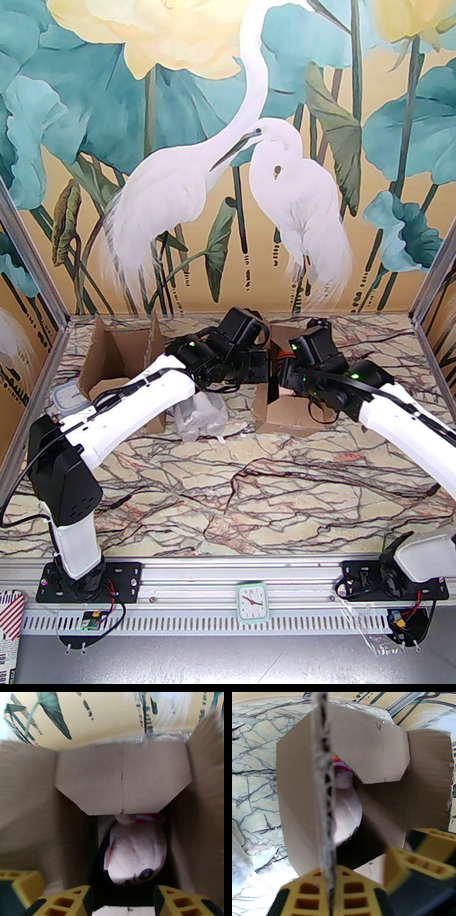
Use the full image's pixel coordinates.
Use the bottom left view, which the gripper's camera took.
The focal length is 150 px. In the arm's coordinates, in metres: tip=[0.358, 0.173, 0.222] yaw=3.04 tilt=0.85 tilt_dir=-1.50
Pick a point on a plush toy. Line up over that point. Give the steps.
Plush toy: at (134, 851)
Spot straight below the gripper: (140, 870)
Offset right in the image: about -0.008 m
Offset up in the image: about 0.024 m
Image right, in the arm's axes = (cos(yaw), sin(yaw)) = (cos(3.04), sin(3.04)) = (-0.995, 0.101)
Image up, in the arm's axes = (-sin(yaw), cos(yaw)) = (-0.101, -0.995)
Move = offset right * image right + offset up * image up = -0.008 * (-0.995, 0.101) + 0.024 * (-0.101, -0.995) = (0.006, -0.025) m
New position = tip + move = (0.358, 0.173) + (0.006, -0.025) = (0.364, 0.148) m
Length of the move = sqrt(0.006^2 + (-0.025)^2) = 0.026 m
Lined up before moving (within 0.02 m)? 0.026 >= 0.02, so no
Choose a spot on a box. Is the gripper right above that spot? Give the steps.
Box: at (147, 769)
Spot straight below the gripper: (140, 870)
Offset right in the image: about 0.016 m
Offset up in the image: about 0.085 m
Image right, in the arm's axes = (cos(yaw), sin(yaw)) = (cos(3.04), sin(3.04)) = (-0.995, 0.101)
Image up, in the arm's axes = (-sin(yaw), cos(yaw)) = (-0.101, -0.995)
Move = offset right * image right + offset up * image up = 0.016 * (-0.995, 0.101) + 0.085 * (-0.101, -0.995) = (-0.025, -0.083) m
New position = tip + move = (0.358, 0.173) + (-0.025, -0.083) = (0.333, 0.090) m
Length of the move = sqrt((-0.025)^2 + (-0.083)^2) = 0.087 m
Lined up (within 0.02 m)? 0.087 >= 0.02, so no
